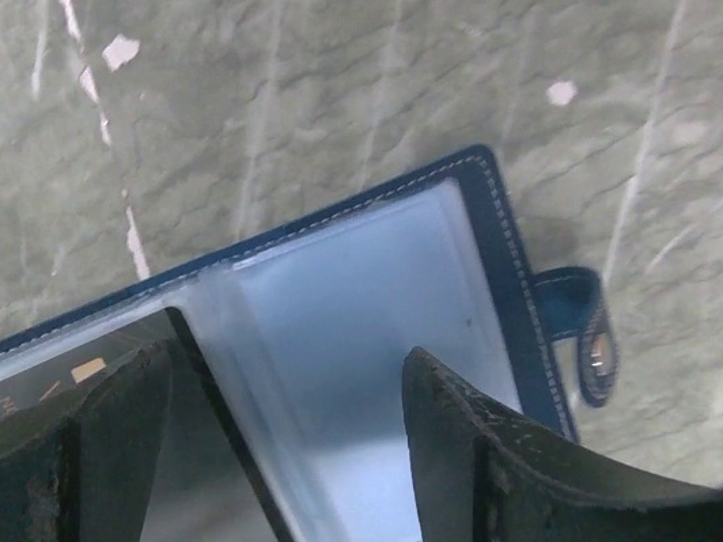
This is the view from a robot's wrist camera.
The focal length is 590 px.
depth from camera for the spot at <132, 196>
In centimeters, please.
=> Approximately 14.4 centimetres.
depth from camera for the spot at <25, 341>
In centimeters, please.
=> Approximately 14.6 centimetres.
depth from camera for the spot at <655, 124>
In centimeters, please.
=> Approximately 16.8 centimetres.
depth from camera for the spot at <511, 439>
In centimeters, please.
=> Approximately 8.9 centimetres.
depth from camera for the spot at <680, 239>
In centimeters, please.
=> Approximately 17.8 centimetres.
